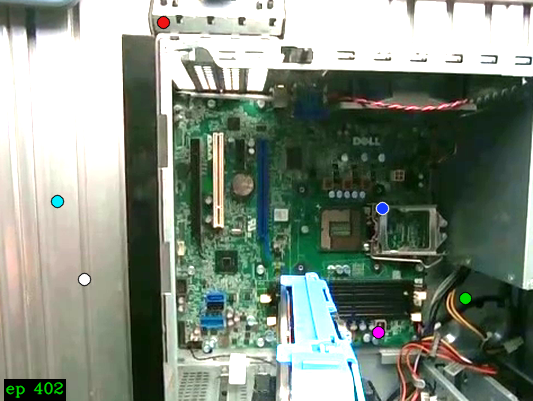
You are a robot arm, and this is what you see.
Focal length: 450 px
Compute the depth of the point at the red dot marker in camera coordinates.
29.8cm.
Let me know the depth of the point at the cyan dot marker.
43.0cm.
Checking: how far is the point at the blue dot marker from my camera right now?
42.5cm.
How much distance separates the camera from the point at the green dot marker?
45.3cm.
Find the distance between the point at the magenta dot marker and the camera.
43.6cm.
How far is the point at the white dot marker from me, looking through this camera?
43.5cm.
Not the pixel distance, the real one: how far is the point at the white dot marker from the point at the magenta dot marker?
29.5cm.
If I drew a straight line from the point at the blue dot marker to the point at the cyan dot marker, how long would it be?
31.2cm.
